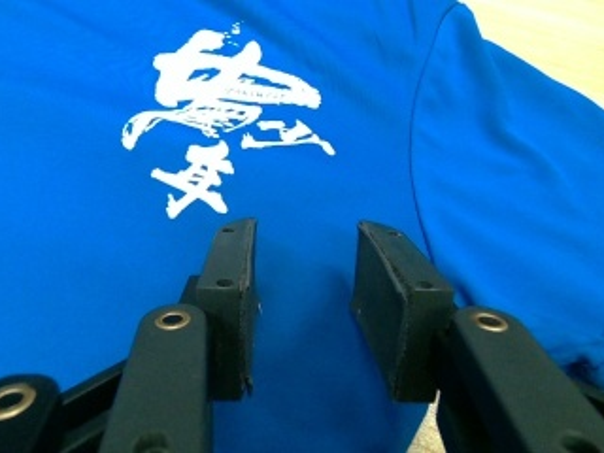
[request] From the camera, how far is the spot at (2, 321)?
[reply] About 88 mm.
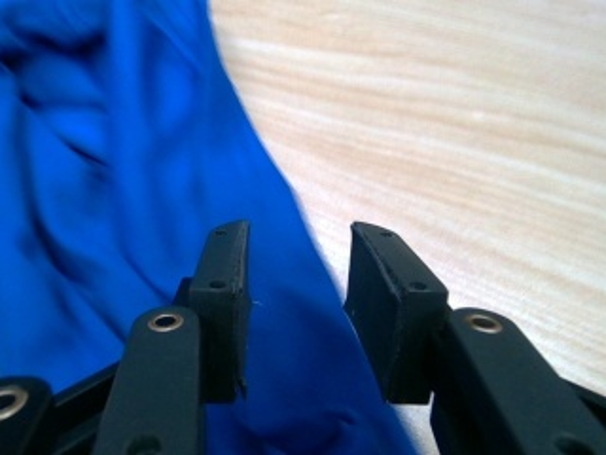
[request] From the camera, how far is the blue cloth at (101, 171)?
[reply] About 149 mm.
